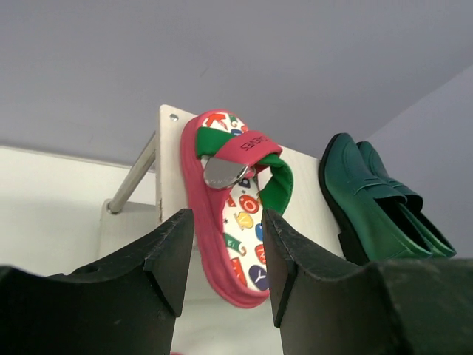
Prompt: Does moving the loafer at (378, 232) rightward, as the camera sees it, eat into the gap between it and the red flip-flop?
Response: no

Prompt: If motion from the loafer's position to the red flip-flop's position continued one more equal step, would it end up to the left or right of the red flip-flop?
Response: left

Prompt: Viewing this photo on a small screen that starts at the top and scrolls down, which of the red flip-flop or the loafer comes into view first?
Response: the red flip-flop

